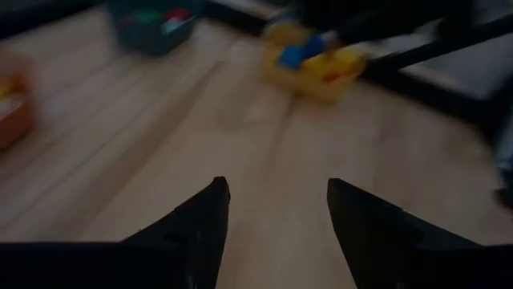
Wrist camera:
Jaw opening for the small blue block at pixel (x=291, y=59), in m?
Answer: 0.032 metres.
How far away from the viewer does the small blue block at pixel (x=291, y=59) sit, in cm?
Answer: 38.8 centimetres.
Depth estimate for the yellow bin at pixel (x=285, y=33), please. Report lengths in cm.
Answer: 43.2 centimetres.
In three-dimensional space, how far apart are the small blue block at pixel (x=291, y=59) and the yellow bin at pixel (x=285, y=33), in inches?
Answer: 2.9 inches.
